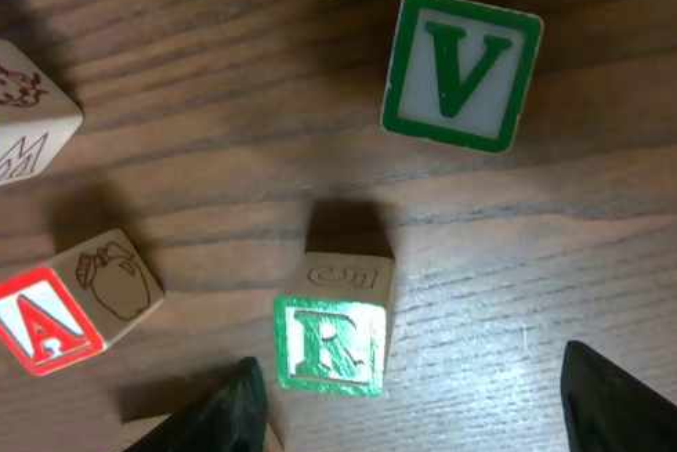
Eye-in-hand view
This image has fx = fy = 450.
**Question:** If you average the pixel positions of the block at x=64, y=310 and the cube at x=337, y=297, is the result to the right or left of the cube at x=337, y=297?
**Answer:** left

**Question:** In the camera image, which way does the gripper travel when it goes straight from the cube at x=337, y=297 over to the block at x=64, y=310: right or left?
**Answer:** left

